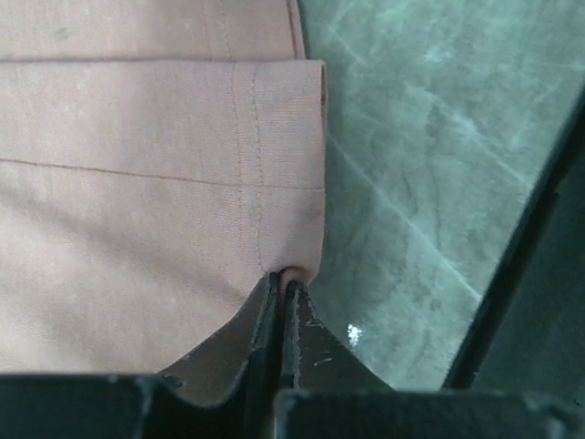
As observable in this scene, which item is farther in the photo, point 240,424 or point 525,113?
point 525,113

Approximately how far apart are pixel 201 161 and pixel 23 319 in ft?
0.276

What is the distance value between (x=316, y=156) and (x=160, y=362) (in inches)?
3.32

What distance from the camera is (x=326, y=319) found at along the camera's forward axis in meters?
0.167

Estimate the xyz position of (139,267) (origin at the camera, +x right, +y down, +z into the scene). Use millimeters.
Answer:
(-50, 16, 165)

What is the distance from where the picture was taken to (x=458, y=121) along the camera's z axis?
0.165 m

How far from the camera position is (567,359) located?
0.166 metres

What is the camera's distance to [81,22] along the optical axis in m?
0.163

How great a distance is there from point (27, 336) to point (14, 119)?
0.241 ft

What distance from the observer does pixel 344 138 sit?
16.4cm

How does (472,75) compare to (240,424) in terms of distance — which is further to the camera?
(472,75)

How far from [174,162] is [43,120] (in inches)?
1.82

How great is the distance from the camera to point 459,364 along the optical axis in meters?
0.168

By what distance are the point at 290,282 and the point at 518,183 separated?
85mm

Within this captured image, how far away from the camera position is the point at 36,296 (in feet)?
0.565

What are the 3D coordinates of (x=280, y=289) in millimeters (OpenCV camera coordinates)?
(-3, 19, 138)

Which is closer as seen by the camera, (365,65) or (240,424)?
(240,424)

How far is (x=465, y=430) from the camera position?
0.031 meters

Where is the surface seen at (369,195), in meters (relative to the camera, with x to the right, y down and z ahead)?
(0.025, -0.008, 0.165)

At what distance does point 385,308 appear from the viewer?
16.7 centimetres

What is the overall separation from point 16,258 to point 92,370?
0.046 meters
